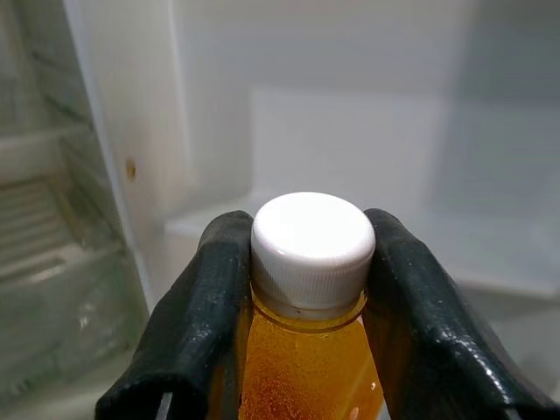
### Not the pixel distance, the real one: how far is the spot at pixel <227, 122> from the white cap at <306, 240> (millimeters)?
244

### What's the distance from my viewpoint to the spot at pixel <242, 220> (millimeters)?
87

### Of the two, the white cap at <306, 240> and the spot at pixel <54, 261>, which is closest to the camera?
white cap at <306, 240>

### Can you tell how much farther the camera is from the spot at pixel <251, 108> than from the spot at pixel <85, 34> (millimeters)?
68

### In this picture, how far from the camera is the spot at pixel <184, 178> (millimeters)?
313

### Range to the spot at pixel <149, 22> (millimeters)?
255

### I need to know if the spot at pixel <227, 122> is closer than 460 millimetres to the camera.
Yep

